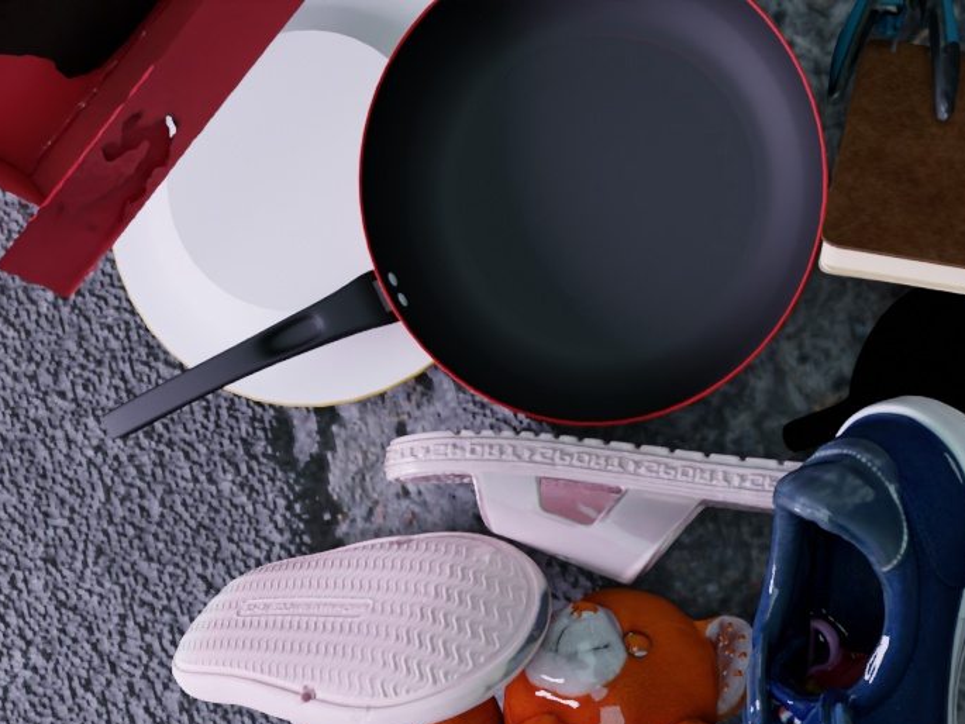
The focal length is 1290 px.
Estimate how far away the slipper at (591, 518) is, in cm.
60.8
